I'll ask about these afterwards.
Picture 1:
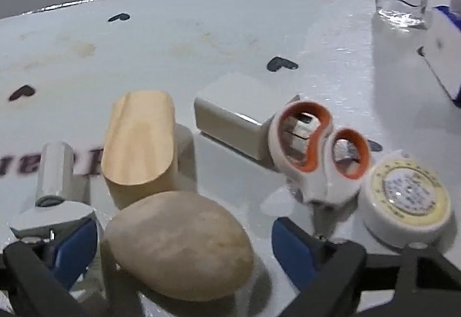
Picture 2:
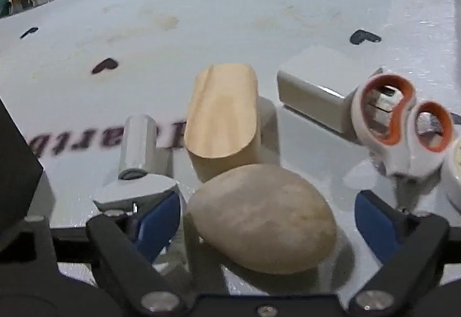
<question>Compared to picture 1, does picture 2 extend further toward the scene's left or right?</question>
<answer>left</answer>
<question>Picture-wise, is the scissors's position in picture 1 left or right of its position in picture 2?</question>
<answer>left</answer>
